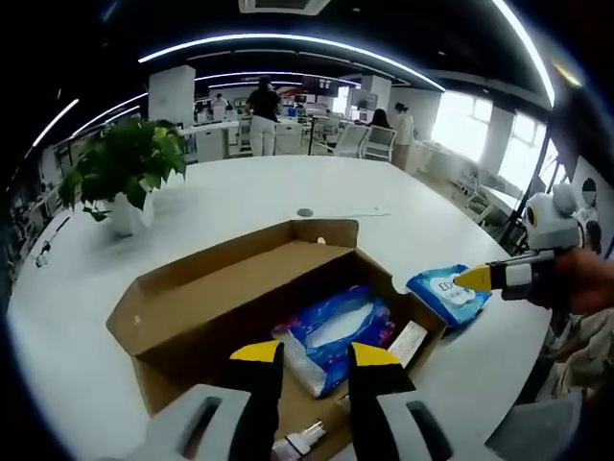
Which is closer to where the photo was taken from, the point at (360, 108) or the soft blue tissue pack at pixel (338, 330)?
That's the soft blue tissue pack at pixel (338, 330).

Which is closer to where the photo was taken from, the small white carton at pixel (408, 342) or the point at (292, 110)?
That's the small white carton at pixel (408, 342).

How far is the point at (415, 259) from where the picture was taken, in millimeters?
It's 400 millimeters away.

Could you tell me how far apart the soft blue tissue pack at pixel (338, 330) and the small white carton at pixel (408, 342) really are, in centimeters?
Somewhere around 7.9 centimeters.

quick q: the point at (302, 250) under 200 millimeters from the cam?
No.

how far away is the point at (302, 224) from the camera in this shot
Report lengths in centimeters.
Somewhere near 35.6 centimeters.

